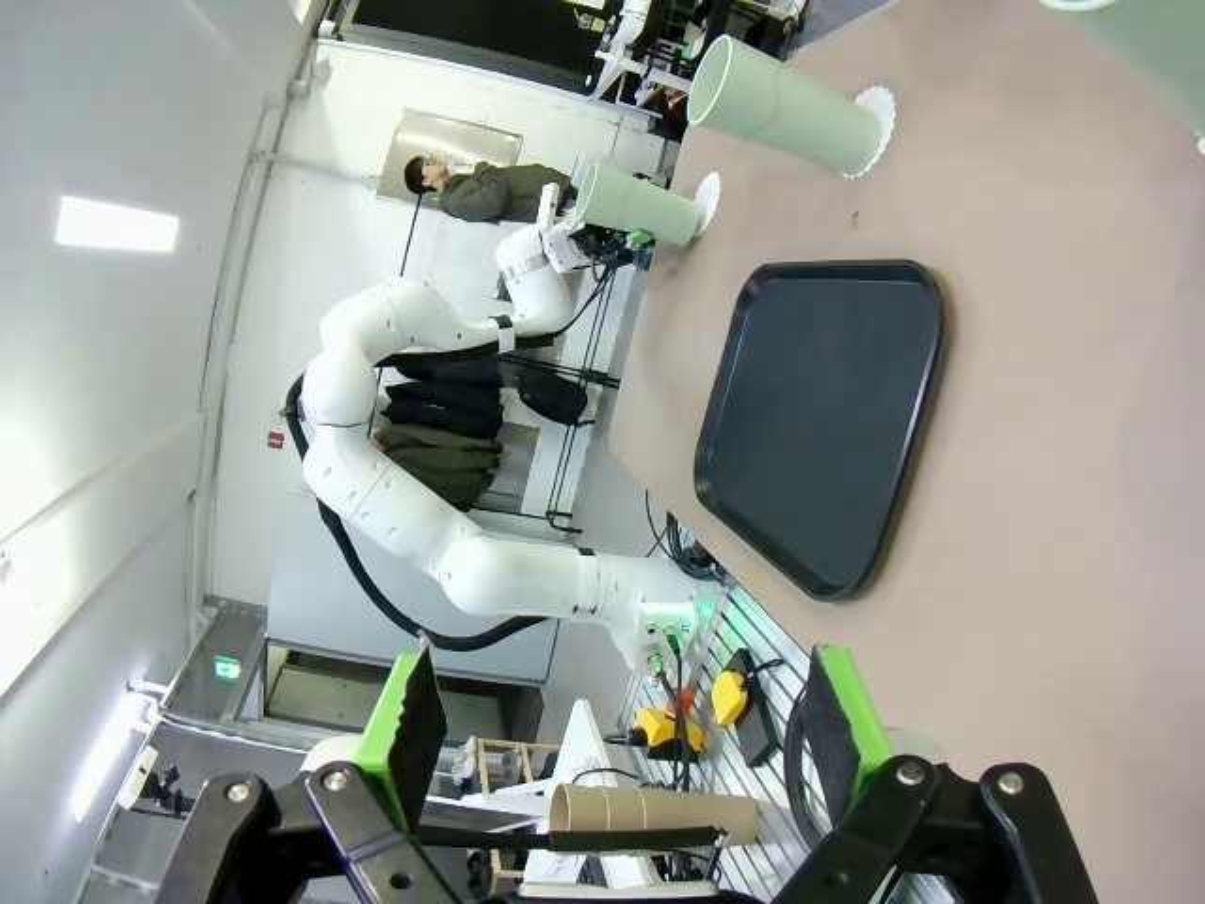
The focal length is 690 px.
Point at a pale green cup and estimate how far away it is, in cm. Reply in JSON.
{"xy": [746, 95], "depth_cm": 47.9}
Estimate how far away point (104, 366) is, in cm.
245.8
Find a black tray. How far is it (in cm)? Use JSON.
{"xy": [835, 343], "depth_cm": 55.3}
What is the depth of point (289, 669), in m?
4.424
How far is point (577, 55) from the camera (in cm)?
403.9
